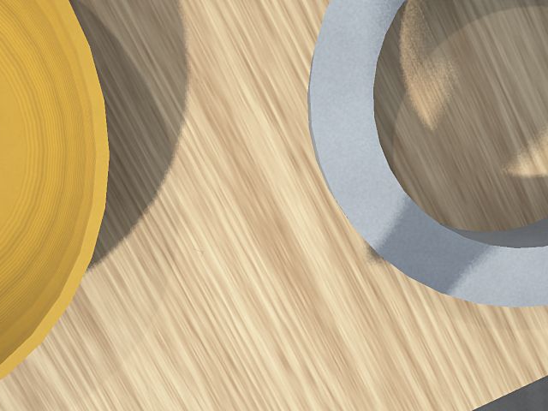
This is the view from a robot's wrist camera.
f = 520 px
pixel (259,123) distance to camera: 15.2 cm
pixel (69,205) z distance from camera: 14.0 cm
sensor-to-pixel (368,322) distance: 15.8 cm
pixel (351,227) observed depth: 15.4 cm
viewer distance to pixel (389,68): 14.8 cm
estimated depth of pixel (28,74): 14.5 cm
